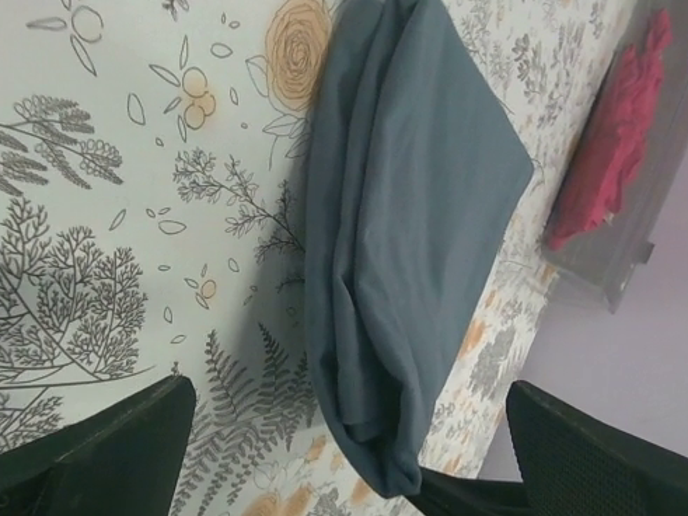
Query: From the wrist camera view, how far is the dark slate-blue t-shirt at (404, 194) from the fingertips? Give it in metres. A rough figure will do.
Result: The straight-line distance between the gripper tips and the dark slate-blue t-shirt at (404, 194) is 0.13 metres.
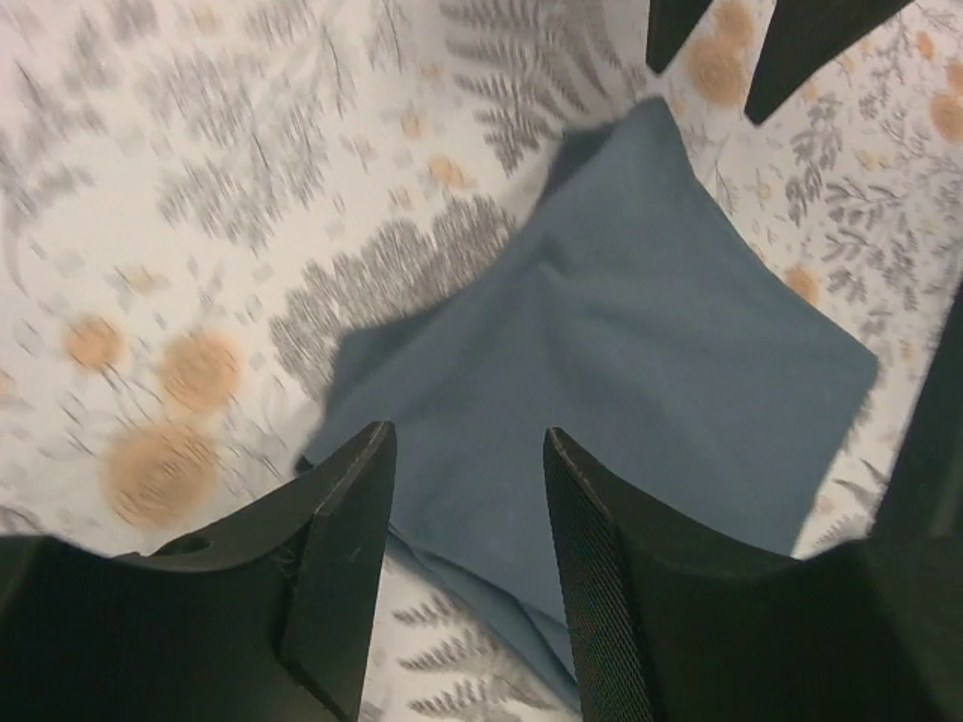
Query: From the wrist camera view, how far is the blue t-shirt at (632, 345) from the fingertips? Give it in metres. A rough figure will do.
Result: The straight-line distance between the gripper tips and the blue t-shirt at (632, 345) is 0.14 metres.
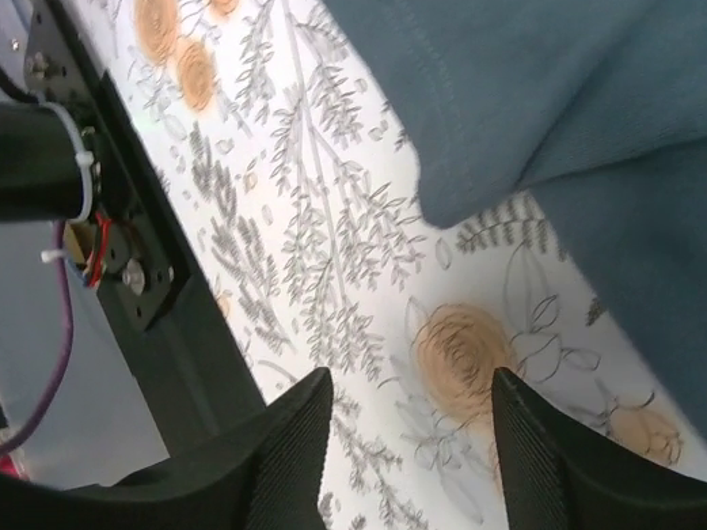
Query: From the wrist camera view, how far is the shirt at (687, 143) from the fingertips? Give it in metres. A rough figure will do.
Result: The straight-line distance between the gripper tips and the shirt at (687, 143) is 0.09 metres.
